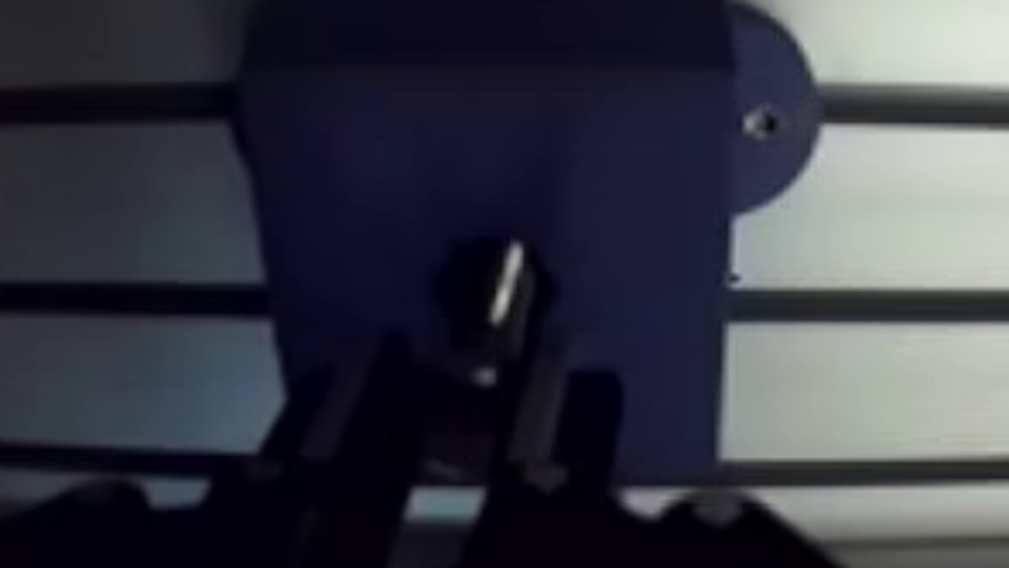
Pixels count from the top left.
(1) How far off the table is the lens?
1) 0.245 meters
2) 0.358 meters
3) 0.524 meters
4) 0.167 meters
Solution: 1
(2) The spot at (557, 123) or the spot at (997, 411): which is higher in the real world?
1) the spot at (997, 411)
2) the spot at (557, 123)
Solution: 2
